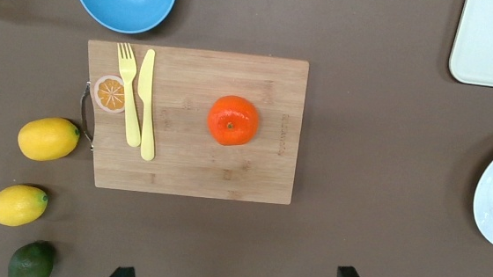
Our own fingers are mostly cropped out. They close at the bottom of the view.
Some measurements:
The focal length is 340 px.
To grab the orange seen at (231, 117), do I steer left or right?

Left.

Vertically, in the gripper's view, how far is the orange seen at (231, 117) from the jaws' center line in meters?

0.074 m up.

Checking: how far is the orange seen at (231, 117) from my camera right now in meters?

0.479 m.

